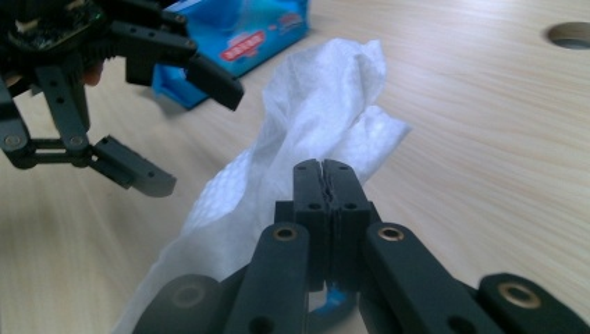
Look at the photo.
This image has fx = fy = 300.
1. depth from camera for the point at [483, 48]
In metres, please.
About 0.297 m.
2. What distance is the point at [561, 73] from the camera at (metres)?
About 0.253 m.
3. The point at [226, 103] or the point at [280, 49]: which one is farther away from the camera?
The point at [280, 49].
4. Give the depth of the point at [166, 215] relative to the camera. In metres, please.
About 0.248 m.
